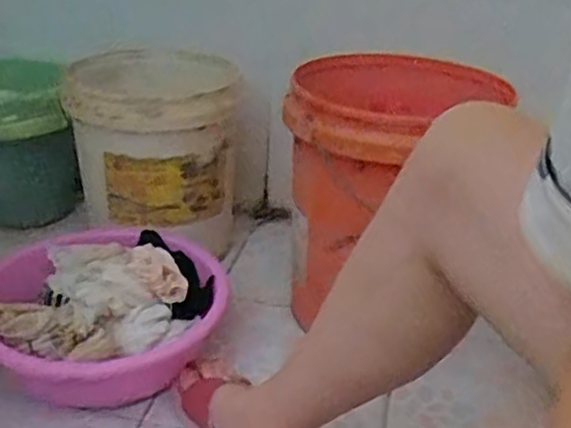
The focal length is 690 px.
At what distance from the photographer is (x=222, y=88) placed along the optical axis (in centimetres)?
110.7

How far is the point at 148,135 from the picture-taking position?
101.1 centimetres

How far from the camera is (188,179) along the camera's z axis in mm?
1074

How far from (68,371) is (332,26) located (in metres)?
0.839

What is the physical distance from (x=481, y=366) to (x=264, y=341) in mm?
301

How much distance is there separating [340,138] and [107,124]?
0.368 m

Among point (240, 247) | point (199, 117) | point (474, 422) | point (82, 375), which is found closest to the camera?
point (82, 375)

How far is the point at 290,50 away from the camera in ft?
4.049

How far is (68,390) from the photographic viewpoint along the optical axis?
0.820 m

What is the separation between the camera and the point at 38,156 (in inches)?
46.51

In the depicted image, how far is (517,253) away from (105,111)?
0.652 meters

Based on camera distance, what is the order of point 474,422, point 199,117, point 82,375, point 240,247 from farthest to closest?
1. point 240,247
2. point 199,117
3. point 474,422
4. point 82,375

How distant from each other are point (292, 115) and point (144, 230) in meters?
0.323

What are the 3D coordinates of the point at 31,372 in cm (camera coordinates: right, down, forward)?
(-29.5, 18.3, 79.5)

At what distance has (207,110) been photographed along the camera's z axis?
3.478 ft

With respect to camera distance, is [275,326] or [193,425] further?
[275,326]

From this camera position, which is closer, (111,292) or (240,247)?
(111,292)

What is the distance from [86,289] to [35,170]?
0.410 metres

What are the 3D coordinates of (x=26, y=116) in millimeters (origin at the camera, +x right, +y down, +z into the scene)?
(-416, -156, 1100)

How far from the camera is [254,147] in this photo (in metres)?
1.229

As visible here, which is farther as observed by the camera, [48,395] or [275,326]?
[275,326]

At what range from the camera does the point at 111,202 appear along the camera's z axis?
1.065 m

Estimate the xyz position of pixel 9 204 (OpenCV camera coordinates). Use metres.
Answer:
(-0.511, -0.017, 1.269)
